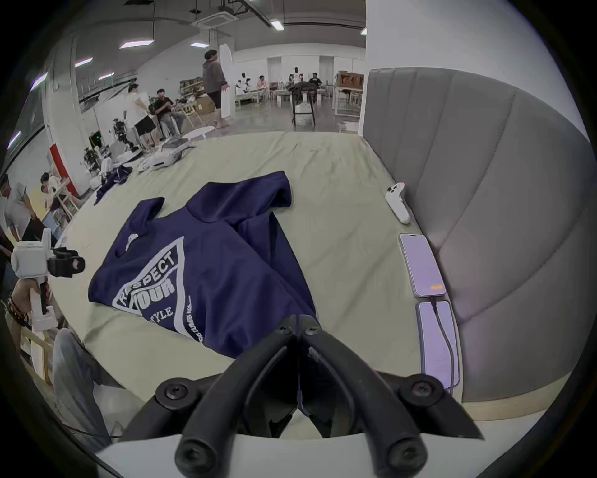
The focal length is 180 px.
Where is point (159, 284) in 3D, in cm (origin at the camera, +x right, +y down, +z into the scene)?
(-27.0, 8.7, 26.8)

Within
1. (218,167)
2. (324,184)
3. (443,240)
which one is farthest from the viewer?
(218,167)

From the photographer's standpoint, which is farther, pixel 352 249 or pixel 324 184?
pixel 324 184

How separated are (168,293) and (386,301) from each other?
0.384 m

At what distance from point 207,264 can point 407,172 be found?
20.90 inches

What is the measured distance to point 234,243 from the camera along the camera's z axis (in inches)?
12.28

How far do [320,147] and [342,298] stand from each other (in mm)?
631

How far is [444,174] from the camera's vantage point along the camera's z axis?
10.19 inches

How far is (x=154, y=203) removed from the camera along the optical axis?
41.4 centimetres

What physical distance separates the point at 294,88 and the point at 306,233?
286.6 centimetres

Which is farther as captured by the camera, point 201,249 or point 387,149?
point 387,149

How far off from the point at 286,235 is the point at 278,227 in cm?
2.3

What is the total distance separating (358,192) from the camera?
0.454m

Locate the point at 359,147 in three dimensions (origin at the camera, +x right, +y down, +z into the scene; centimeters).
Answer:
(27.3, -41.3, 69.1)

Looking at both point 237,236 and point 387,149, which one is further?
point 387,149

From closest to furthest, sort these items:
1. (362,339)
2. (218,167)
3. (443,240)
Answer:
(362,339), (443,240), (218,167)

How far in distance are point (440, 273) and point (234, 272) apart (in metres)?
0.382

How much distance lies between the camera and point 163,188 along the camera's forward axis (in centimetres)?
52.1

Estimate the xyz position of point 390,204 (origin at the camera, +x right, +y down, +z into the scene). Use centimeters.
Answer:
(23.5, -8.9, 40.8)

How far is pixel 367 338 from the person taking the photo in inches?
8.87

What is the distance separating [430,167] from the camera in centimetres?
30.3

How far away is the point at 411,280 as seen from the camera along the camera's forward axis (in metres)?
0.278

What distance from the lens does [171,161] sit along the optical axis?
65.4 centimetres
